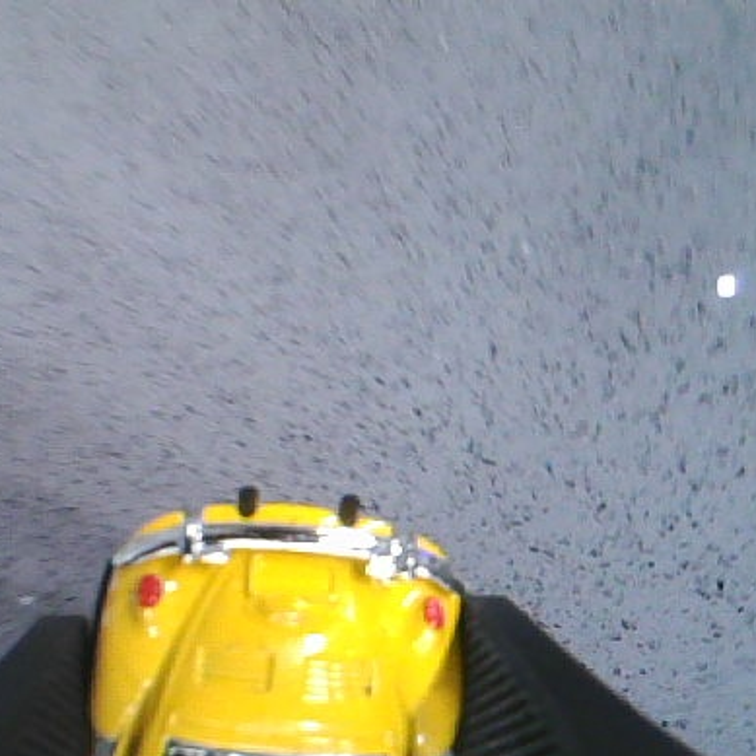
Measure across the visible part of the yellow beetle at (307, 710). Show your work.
Actual size: about 4.3 cm
Opposite edges: (90, 710), (459, 710)
Apparent size = 459 - 90 = 369 px
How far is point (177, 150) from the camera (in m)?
0.36
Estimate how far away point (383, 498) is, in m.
0.30
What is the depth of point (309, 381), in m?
0.32
